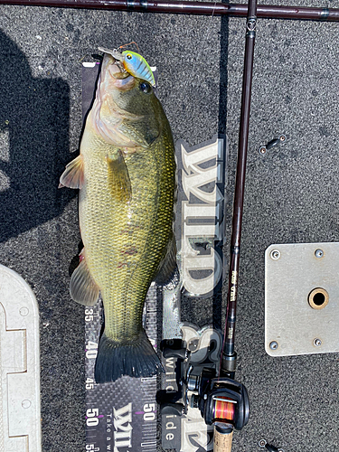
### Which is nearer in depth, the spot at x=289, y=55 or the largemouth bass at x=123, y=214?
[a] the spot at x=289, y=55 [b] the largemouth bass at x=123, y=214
b

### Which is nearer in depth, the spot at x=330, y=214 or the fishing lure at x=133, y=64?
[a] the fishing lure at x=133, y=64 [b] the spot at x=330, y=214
a

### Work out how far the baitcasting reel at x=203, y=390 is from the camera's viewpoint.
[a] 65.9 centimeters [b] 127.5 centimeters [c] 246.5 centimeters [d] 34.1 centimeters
a

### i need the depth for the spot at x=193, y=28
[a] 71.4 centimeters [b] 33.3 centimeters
a

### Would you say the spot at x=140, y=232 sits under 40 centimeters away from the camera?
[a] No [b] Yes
a

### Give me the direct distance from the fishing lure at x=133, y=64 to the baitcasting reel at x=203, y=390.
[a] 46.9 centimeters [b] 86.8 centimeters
a

